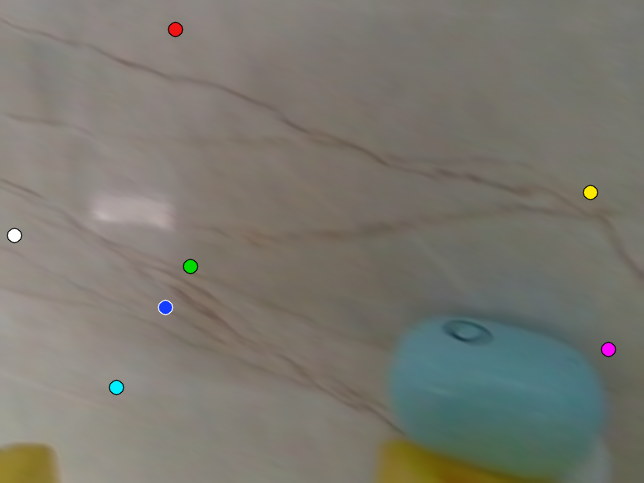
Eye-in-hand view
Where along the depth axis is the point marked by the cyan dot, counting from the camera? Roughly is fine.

around 108 millimetres

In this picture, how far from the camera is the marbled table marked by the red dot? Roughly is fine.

around 81 millimetres

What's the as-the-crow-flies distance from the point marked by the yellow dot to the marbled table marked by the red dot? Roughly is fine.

around 47 millimetres

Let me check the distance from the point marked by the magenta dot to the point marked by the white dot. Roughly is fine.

around 76 millimetres

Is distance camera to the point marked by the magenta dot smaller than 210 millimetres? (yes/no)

yes

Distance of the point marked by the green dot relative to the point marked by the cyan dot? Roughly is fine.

around 26 millimetres

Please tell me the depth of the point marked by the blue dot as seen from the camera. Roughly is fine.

around 99 millimetres

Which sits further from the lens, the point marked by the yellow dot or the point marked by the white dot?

the point marked by the white dot

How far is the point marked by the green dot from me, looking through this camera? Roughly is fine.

around 95 millimetres

